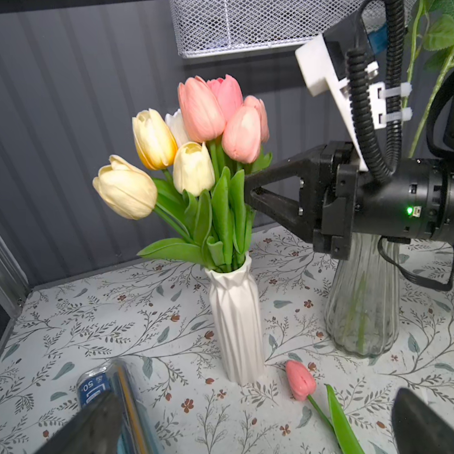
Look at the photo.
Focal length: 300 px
Question: left or right for the white ribbed vase at pixel x=236, y=318
Answer in JSON.
Answer: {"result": "left"}

Question: Would moving the gripper 40 centimeters in its pointing direction leave it still before the white ribbed vase at pixel x=236, y=318? Answer in JSON.
Answer: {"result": false}

